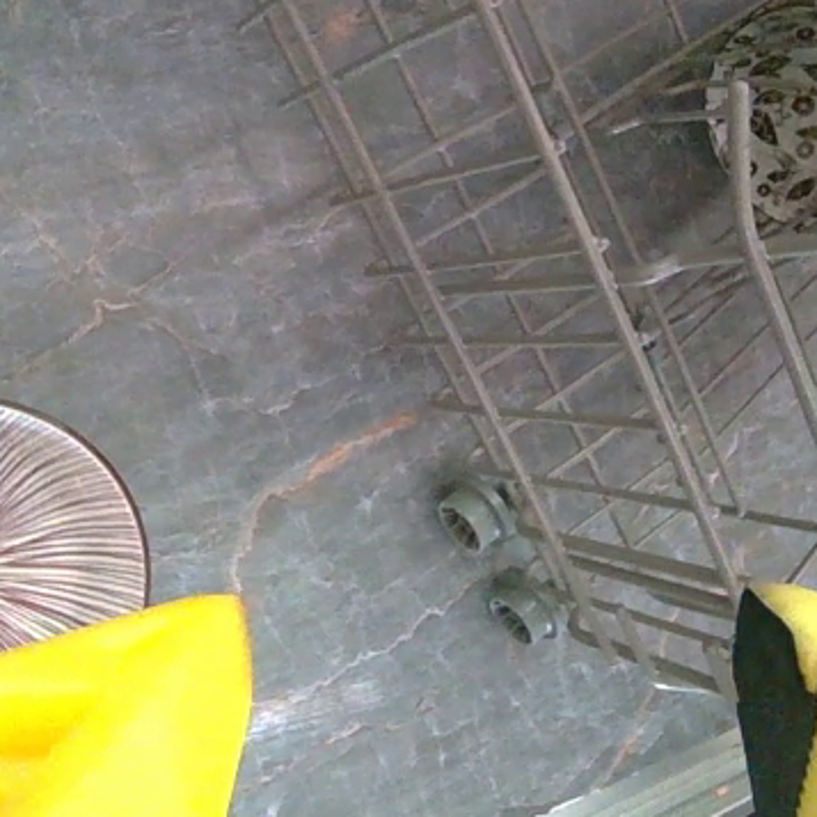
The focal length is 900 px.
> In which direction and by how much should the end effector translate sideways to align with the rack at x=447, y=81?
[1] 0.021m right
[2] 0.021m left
2
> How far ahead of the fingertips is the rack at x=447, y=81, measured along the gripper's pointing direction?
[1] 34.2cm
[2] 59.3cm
1
